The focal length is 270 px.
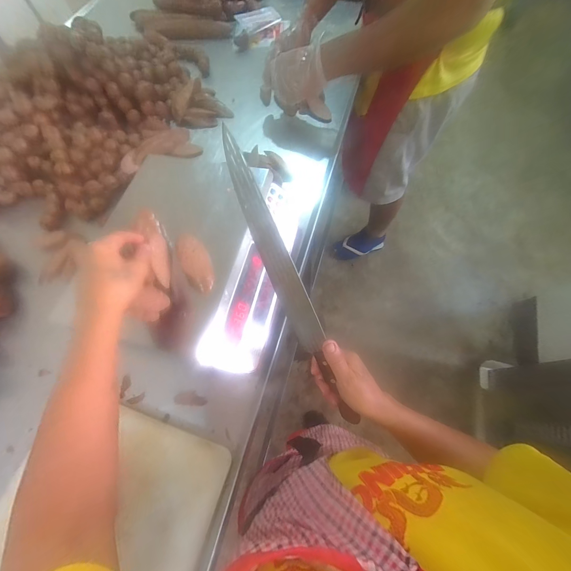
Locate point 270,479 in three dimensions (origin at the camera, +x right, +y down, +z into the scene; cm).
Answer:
(-2.4, 30.6, 42.9)

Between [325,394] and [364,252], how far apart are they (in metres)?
1.22

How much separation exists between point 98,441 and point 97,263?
178mm

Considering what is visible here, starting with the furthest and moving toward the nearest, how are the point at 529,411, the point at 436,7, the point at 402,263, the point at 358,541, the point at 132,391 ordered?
the point at 402,263
the point at 529,411
the point at 436,7
the point at 132,391
the point at 358,541

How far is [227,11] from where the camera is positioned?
3.005 feet

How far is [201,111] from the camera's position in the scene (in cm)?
72.2

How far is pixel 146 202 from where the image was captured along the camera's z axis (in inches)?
21.22

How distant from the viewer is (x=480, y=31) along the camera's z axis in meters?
0.56

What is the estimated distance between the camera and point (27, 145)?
627 mm

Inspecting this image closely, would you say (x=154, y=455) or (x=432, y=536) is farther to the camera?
(x=154, y=455)

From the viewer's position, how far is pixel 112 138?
65.8 centimetres

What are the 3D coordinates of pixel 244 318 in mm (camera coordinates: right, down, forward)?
(-66, 52, 435)

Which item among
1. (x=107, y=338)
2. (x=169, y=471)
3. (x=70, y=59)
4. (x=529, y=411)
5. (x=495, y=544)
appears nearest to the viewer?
(x=495, y=544)

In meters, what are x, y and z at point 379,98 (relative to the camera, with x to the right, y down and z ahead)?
(0.261, -0.522, 0.733)

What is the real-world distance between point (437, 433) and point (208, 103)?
0.88 metres

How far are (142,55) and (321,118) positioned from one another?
543mm

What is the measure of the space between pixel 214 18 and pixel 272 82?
1.849 feet

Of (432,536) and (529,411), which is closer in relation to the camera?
(432,536)

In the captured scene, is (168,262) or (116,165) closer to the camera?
(168,262)

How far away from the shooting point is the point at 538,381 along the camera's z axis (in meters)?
1.04

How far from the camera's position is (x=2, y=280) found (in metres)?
0.57

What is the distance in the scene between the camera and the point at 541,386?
102.5 cm

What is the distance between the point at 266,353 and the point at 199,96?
2.318 ft
